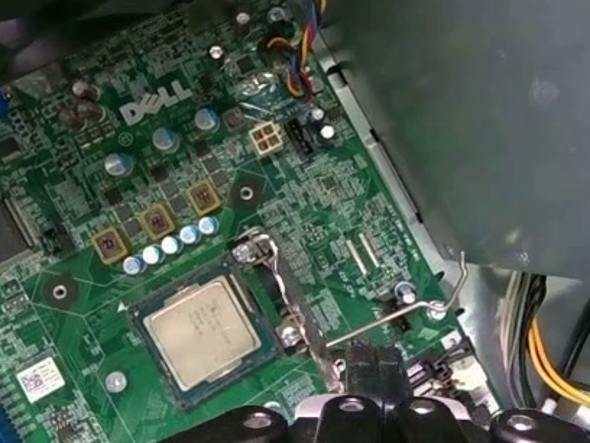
> Any idea how far point [556, 203] is from point [158, 314]?
1: 141 millimetres
2: 302 millimetres
3: 66 millimetres
1
> In three-dimensional space, how far apart are point [399, 151] and point [127, 346]?
1: 125 millimetres
2: 274 millimetres
1
> How far back from the lens is point [399, 151]?
1: 396 millimetres
2: 222 millimetres
2
